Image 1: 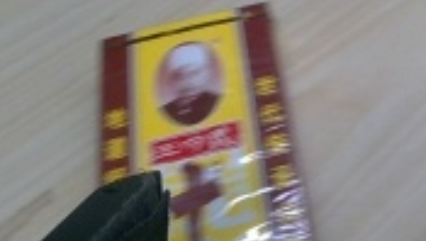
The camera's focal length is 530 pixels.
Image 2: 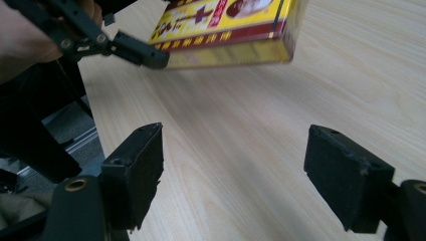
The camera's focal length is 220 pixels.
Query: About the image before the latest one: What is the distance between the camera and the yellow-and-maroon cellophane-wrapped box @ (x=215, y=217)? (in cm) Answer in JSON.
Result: {"value_cm": 15.0}
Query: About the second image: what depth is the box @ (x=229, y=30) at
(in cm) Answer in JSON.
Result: {"value_cm": 13.4}
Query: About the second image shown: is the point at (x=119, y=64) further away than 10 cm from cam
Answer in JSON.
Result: {"value": true}
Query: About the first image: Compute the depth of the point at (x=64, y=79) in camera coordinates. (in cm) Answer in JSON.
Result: {"value_cm": 22.4}
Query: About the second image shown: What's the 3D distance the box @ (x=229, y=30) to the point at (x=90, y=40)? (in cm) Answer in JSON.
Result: {"value_cm": 9.8}
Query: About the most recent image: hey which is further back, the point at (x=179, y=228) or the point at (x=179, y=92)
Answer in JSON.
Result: {"value": "point at (x=179, y=92)"}
